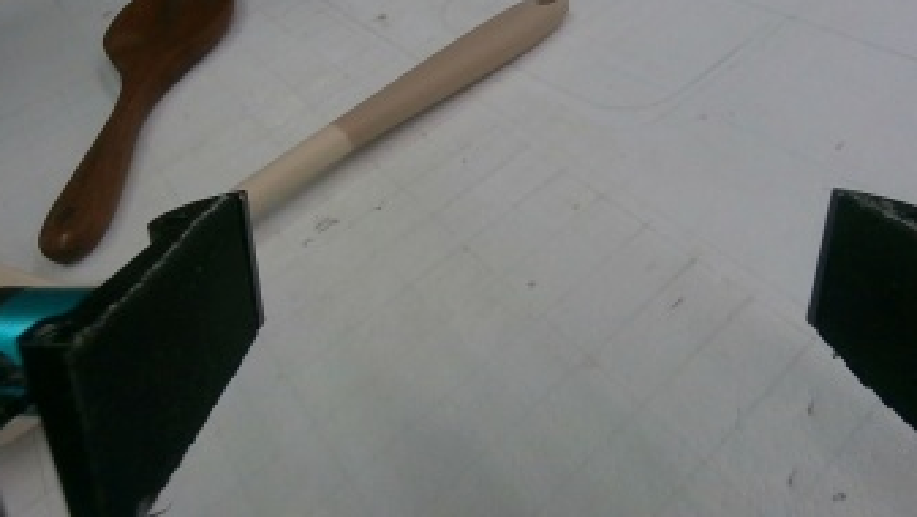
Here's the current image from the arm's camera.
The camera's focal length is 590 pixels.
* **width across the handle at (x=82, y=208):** 22 millimetres
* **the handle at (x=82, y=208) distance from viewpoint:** 237 millimetres
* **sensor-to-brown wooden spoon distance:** 335 millimetres
